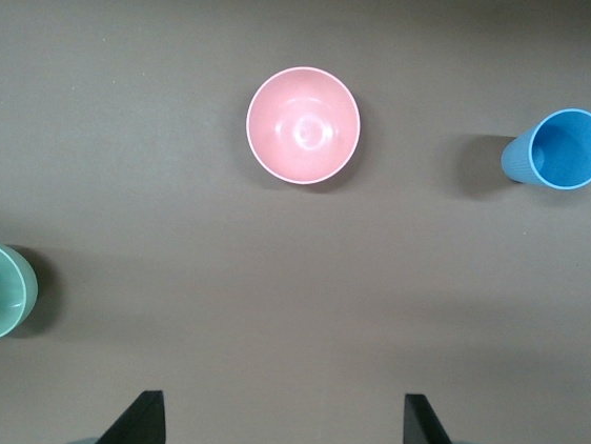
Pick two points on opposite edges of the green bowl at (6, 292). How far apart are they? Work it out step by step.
True size ≈ 11.7 cm
Endpoints: (6, 246), (6, 334)
Apparent size = 334 − 246 = 88 px
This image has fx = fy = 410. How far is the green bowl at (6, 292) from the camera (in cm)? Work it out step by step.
Depth = focal length × true size ÷ apparent size = 410 × 11.7 ÷ 88 = 54.5 cm
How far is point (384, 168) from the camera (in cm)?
53.7
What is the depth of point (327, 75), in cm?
47.8
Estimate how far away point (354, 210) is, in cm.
54.6
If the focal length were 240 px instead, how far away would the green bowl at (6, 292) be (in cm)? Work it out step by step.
Depth = focal length × true size ÷ apparent size = 240 × 11.7 ÷ 88 = 31.9 cm
